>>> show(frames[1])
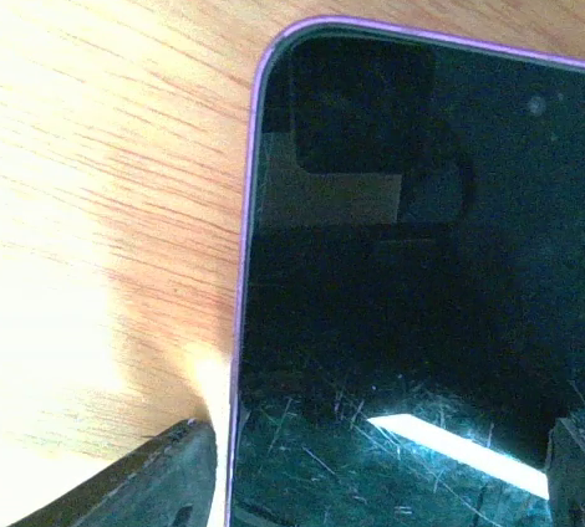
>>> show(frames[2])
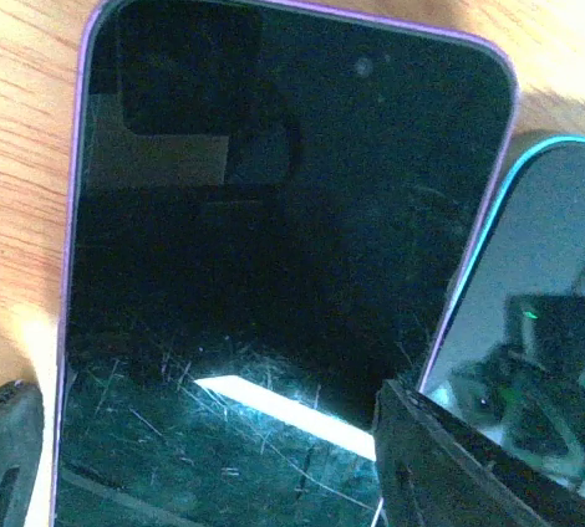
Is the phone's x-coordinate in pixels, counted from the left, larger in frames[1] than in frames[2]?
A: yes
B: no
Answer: A
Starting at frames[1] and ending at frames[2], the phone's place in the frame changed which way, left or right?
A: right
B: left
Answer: B
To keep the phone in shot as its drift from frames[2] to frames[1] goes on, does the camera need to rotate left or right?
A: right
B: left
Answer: A
